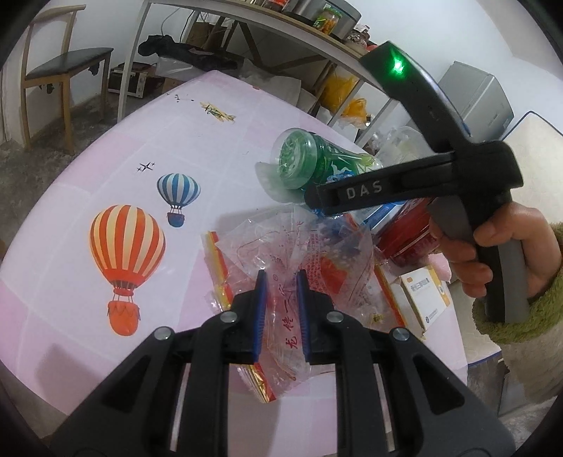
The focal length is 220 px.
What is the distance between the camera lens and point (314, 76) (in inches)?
53.57

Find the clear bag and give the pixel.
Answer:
[299, 253]

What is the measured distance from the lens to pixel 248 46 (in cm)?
124.5

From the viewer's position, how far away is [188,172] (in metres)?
0.197

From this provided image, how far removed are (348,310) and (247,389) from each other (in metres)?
0.089

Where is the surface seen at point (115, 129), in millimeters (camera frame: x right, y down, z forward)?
(-197, -112, 180)

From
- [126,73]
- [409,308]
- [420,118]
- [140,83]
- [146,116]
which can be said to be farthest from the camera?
[140,83]

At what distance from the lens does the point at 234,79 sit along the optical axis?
1.669 ft

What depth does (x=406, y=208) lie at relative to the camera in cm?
21.8

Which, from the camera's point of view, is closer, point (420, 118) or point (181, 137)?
point (420, 118)

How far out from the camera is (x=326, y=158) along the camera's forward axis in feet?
0.728

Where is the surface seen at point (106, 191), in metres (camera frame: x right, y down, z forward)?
(-0.146, -0.027, 0.134)

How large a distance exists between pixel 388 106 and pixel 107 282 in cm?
92.2

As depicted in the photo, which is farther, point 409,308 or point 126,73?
point 126,73

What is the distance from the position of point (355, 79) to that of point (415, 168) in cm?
175.2

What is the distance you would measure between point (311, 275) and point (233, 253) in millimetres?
59

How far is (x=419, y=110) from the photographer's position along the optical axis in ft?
0.308

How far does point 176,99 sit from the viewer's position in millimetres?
281
